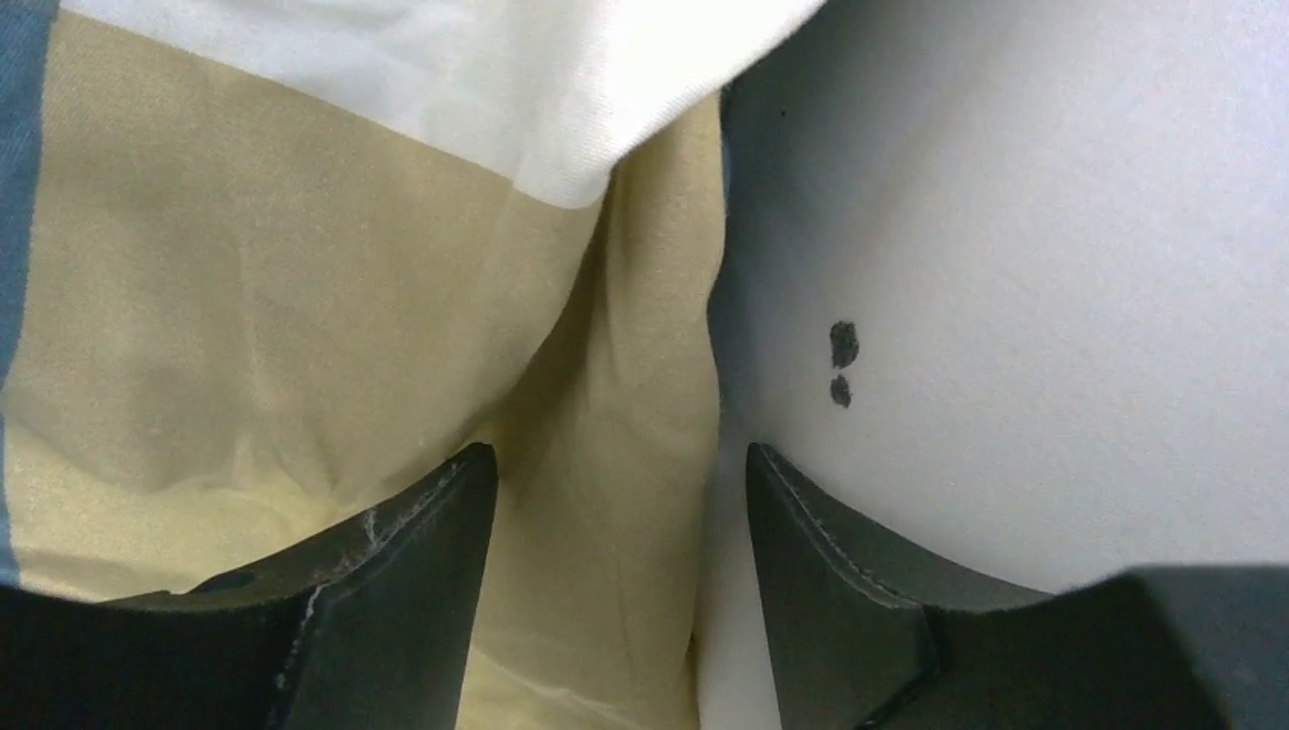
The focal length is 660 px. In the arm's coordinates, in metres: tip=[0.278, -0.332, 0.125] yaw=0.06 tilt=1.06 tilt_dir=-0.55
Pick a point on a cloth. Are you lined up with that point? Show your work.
Cloth: at (351, 282)
Where the gripper would land if it went straight down: (540, 401)
Offset right in the image ~ -0.003 m
Offset up in the image ~ 0.019 m
Image right, in the arm's axes = (cos(yaw), sin(yaw)) = (cos(0.06), sin(0.06)) = (0.998, 0.060)
Image up, in the arm's axes = (-sin(yaw), cos(yaw)) = (-0.060, 0.998)
Move = offset right * image right + offset up * image up = -0.003 * (0.998, 0.060) + 0.019 * (-0.060, 0.998) = (-0.004, 0.019) m
Goal = tip + move = (0.278, -0.332) + (-0.004, 0.019) = (0.274, -0.313) m
Distance to move = sqrt((-0.004)**2 + 0.019**2) = 0.019 m
Lined up (within 0.02 m)? 0.019 < 0.02, so yes
